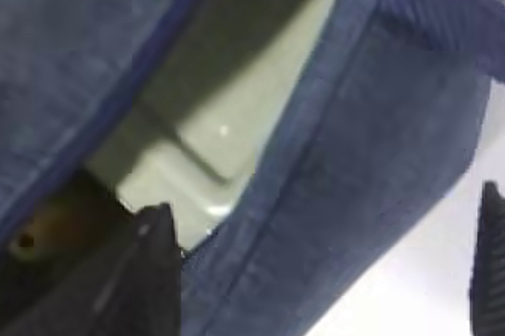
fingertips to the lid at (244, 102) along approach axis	11.2 cm.
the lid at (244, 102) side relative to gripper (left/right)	Left.
